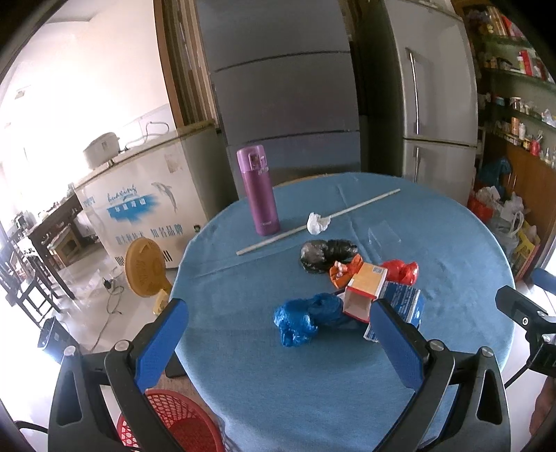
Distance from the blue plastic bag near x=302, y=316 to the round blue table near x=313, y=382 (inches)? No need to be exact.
4 inches
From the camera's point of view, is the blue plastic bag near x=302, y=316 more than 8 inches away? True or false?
true
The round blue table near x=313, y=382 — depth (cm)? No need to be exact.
25 centimeters
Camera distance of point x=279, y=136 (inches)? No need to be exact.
32 inches
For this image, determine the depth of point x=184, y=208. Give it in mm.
1108 millimeters
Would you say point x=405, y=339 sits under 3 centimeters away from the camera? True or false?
false
